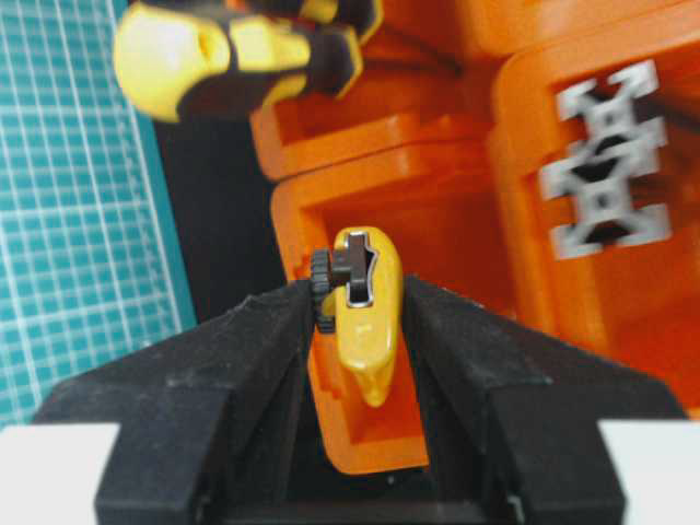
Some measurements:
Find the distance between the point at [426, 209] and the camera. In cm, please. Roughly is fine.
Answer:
approximately 32 cm
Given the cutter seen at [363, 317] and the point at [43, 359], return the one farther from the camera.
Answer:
the point at [43, 359]
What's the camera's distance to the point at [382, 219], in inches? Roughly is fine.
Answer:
approximately 12 in
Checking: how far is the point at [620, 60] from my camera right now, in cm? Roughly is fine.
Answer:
approximately 16 cm
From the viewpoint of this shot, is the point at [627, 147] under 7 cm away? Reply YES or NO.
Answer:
NO
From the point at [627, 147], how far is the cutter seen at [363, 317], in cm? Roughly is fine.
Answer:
approximately 6 cm
